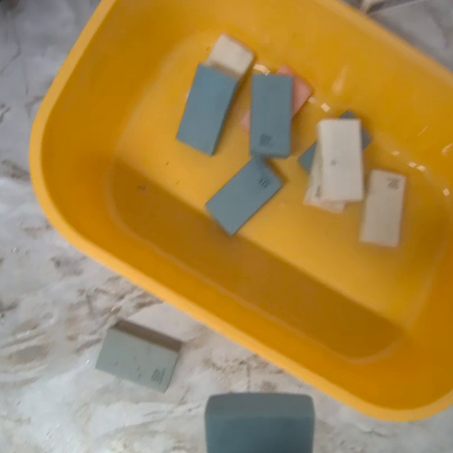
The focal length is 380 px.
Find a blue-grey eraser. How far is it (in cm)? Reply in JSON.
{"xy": [271, 87], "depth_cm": 22.5}
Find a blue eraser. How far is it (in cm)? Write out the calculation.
Position in the image: (211, 94)
Edges: (186, 102), (226, 116)
Span in pixels = √((226 − 186)² + (116 − 102)²) = 42 px
Real span ≈ 2.5 cm
Depth = focal length × real span ÷ span in pixels = 380 × 2.5 ÷ 42 = 22.6 cm
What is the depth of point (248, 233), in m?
0.24
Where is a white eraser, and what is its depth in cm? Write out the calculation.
Position in the image: (383, 207)
Edges: (379, 244), (388, 172)
Span in pixels = √((388 − 379)² + (244 − 172)²) = 73 px
Real span ≈ 4.4 cm
Depth = focal length × real span ÷ span in pixels = 380 × 4.4 ÷ 73 = 22.9 cm
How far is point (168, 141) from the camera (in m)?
0.24
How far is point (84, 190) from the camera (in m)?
0.21
